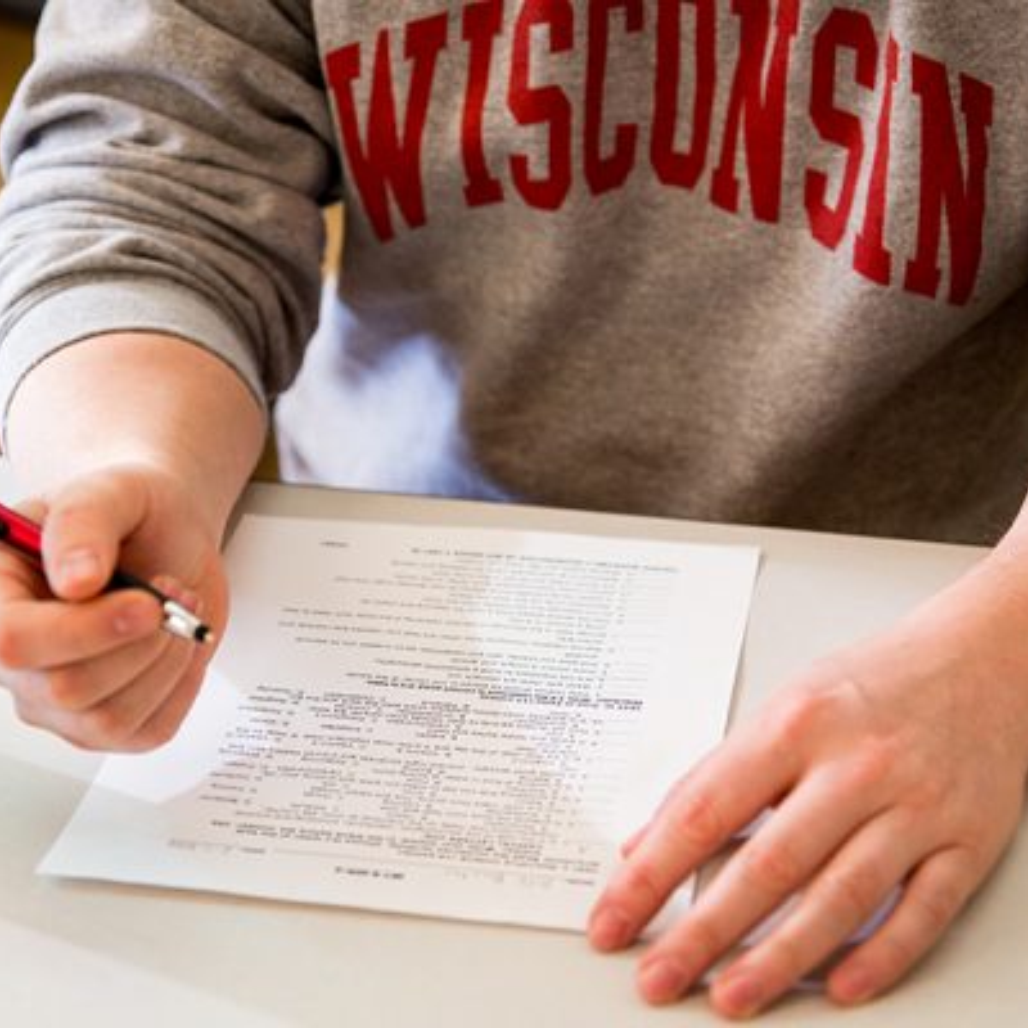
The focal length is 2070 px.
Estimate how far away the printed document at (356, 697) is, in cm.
77.2
